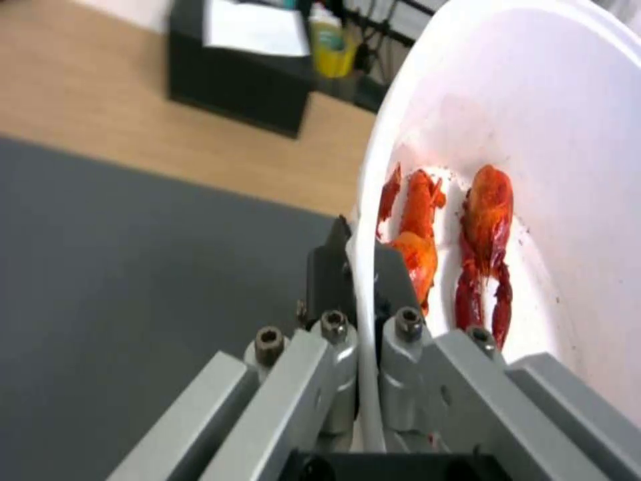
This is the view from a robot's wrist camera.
**Farther one, the spot at 488,95 or the spot at 14,361?**
I think the spot at 14,361.

**From this vantage point, how far off is the spot at 173,99? No need to be exact.**
The depth is 456 millimetres.

**How distant is the spot at 488,95 from the spot at 24,256? No need to be exact.**
Straight line: 413 millimetres.

**How far off is the spot at 521,304 from whoever took this picture? No need to be exact.**
Close to 210 millimetres.

